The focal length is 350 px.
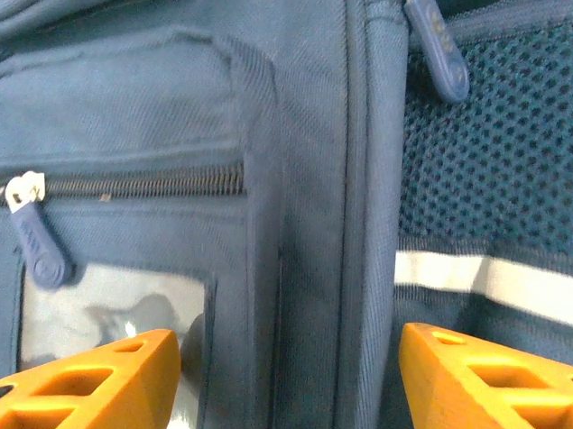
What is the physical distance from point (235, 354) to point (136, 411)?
42 mm

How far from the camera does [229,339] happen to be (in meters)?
0.11

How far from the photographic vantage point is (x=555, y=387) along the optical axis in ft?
0.20

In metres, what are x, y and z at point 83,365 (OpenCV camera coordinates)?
(-0.042, 0.031, 0.072)

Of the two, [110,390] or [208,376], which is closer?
[110,390]

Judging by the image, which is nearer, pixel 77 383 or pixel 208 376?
pixel 77 383

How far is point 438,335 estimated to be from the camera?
0.08 m

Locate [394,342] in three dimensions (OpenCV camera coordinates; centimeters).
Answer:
(3.1, 3.6, 9.9)

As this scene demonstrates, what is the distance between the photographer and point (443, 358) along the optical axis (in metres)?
0.07

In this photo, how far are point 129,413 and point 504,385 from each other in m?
0.07

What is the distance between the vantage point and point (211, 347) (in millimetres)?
110

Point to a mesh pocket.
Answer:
[485, 151]

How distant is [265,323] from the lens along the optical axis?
0.11m

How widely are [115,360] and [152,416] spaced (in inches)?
0.60

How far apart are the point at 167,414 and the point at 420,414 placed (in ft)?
0.20

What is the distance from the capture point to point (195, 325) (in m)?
0.11

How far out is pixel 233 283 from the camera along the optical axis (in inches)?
4.15
